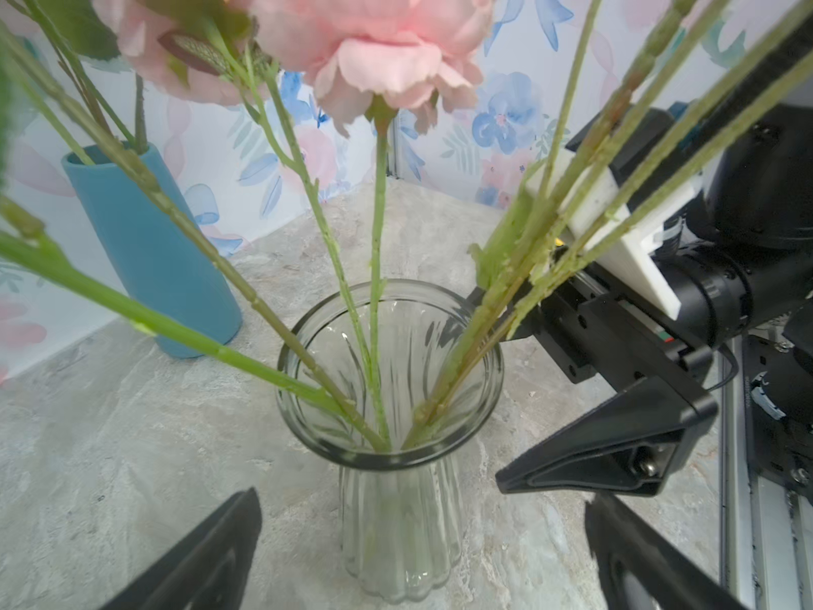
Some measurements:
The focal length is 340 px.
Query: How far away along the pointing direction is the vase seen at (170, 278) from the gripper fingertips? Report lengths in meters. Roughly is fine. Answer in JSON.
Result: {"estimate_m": 0.28}
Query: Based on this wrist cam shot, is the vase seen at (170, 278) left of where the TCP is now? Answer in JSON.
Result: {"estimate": true}
